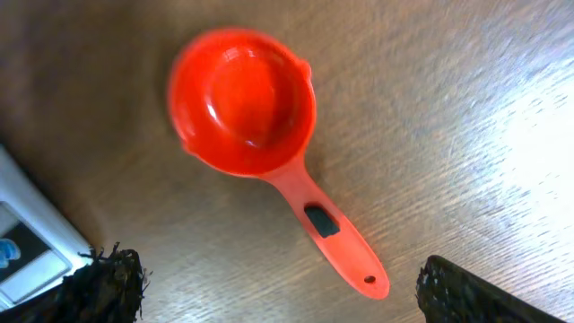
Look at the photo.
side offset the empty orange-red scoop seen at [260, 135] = left by 1.2 cm
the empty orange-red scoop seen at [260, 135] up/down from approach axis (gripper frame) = up by 2.3 cm
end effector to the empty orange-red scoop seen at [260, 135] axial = 6.5 cm
